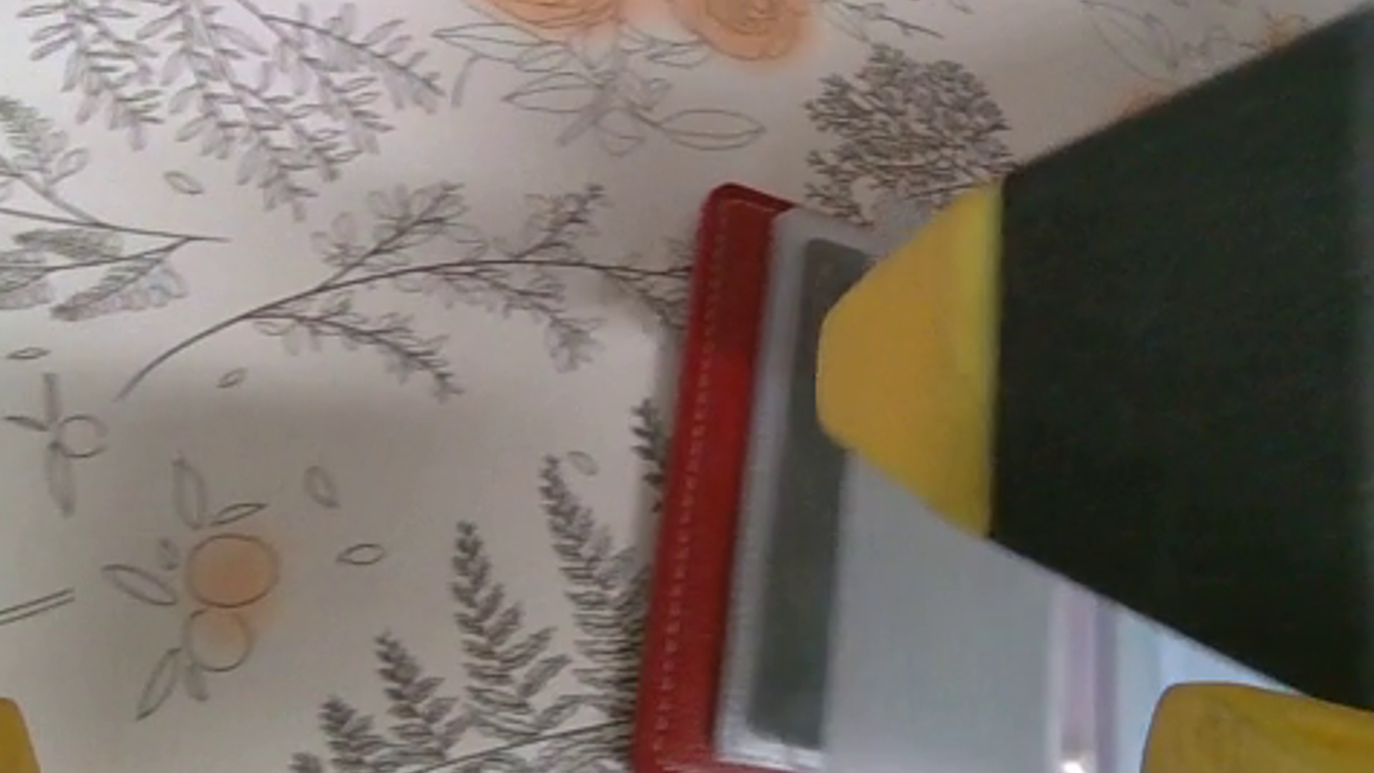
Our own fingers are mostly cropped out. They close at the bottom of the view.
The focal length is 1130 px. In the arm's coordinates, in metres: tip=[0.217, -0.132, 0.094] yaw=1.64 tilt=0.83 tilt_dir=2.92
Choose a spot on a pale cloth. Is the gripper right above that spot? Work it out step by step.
Pale cloth: pixel (70, 68)
Spot straight below the gripper: (423, 731)
Error right in the picture ≈ -0.063 m
Error up in the picture ≈ 0.104 m
Picture right, in the arm's axes = (cos(yaw), sin(yaw)) = (cos(1.64), sin(1.64)) = (-0.069, 0.998)
Picture up, in the arm's axes = (-sin(yaw), cos(yaw)) = (-0.998, -0.069)
Move = error right × picture right + error up × picture up = -0.063 × (-0.069, 0.998) + 0.104 × (-0.998, -0.069) = (-0.099, -0.070) m
New position = tip + move = (0.217, -0.132) + (-0.099, -0.070) = (0.118, -0.202) m
Distance to move = √((-0.099)² + (-0.070)²) = 0.121 m
Lined up (within 0.02 m)? 0.121 ≥ 0.02, so no
